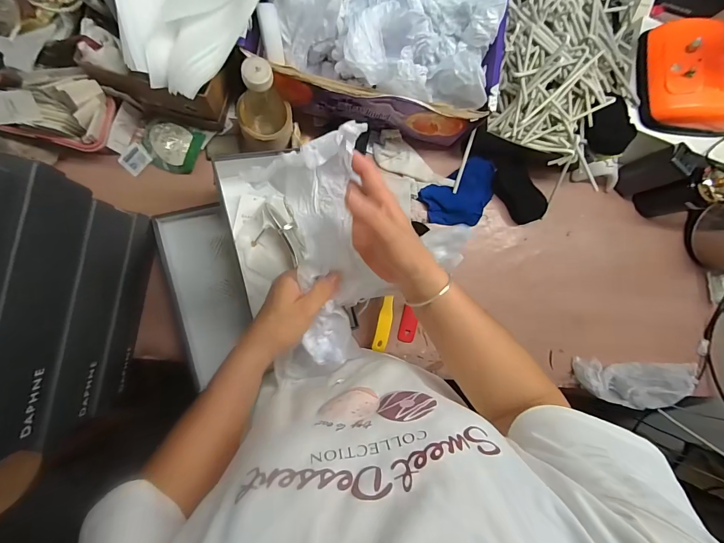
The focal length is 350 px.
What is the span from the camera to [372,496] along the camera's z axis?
23.5 cm

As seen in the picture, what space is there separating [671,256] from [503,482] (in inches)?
32.68

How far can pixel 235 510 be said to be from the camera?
23.5 centimetres

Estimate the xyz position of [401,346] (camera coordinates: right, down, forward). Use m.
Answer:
(0.075, 0.143, 0.665)

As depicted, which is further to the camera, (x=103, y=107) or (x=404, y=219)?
(x=103, y=107)

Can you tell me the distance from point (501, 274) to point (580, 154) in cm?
25.6

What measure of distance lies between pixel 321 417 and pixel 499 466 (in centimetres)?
14.9

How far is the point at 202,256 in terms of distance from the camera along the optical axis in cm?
60.3

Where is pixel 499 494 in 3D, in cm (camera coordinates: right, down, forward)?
(8.9, 14.4, 22.4)

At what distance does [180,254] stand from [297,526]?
502 millimetres

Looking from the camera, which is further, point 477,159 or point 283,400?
point 477,159

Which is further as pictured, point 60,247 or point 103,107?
point 103,107

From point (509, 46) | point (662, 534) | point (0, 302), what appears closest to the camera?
point (662, 534)

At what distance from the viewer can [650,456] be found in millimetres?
304

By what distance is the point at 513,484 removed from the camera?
23.4 centimetres

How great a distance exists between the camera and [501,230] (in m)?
0.713

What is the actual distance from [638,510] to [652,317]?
728 mm

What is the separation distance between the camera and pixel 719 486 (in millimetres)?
675

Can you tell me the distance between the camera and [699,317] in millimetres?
781

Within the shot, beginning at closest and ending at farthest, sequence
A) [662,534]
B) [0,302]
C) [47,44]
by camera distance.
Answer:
[662,534] → [0,302] → [47,44]

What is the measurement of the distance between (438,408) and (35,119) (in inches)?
27.74

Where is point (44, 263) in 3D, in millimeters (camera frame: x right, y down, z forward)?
(-330, -9, 361)

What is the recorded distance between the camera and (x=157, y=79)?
0.487m
